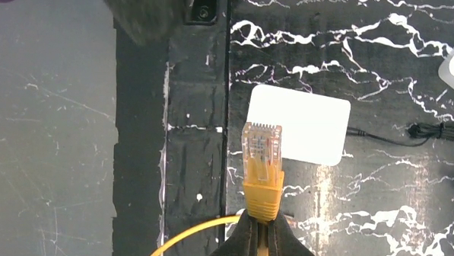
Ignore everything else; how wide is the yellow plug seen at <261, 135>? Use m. 0.012 metres.
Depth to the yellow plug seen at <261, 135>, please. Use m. 0.100 metres.
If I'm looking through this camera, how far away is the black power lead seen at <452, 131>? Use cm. 36.1 centimetres.
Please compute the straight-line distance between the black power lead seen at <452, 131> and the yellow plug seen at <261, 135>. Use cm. 33.4 centimetres.
